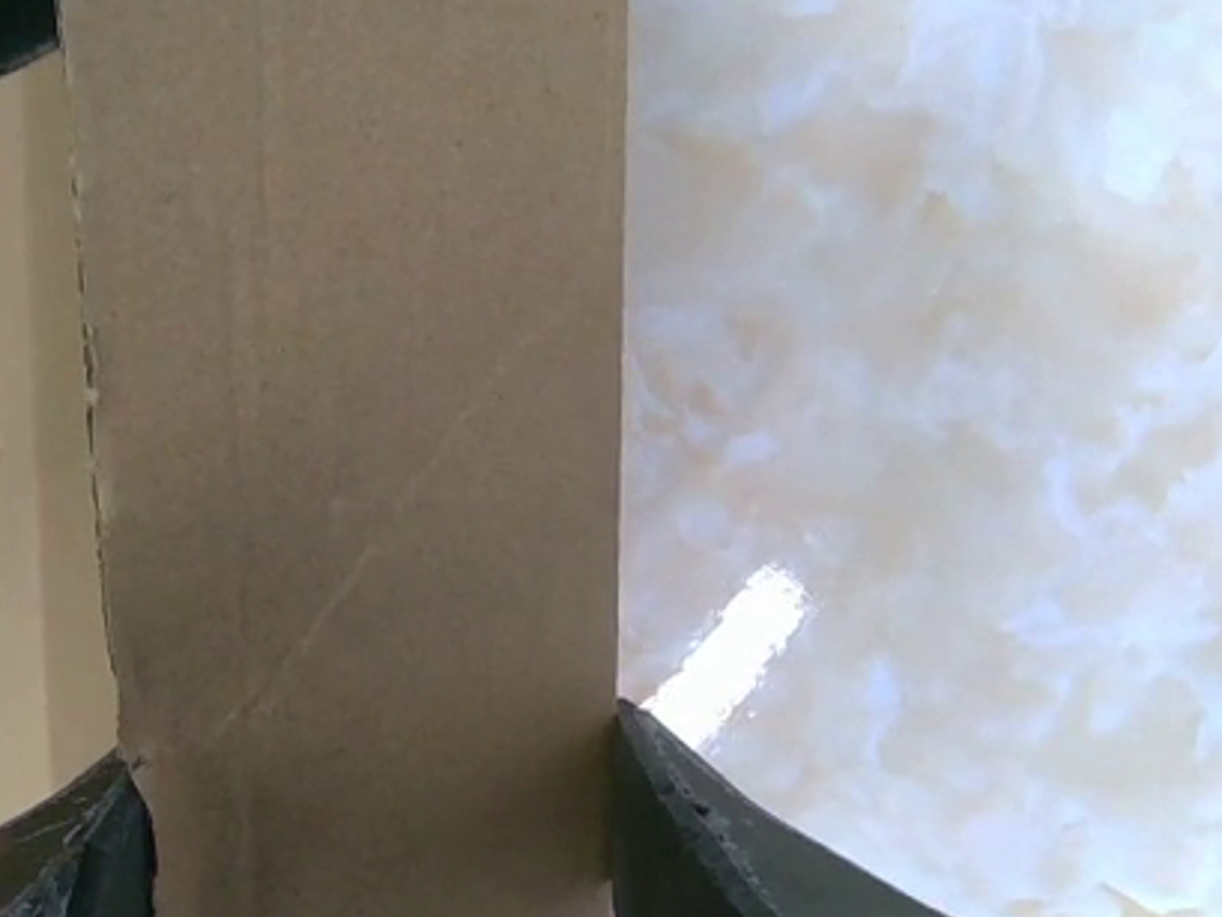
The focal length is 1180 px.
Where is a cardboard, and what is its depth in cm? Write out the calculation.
Pixel: (351, 52)
Opposite edges: (103, 561), (613, 561)
Size in the image = 613 - 103 = 510 px
True size ≈ 5.2 cm
Depth = focal length * true size / size in the image = 1180 * 5.2 / 510 = 12.0 cm
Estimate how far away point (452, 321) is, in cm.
11.7
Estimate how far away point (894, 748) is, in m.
0.303
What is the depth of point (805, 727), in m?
0.304
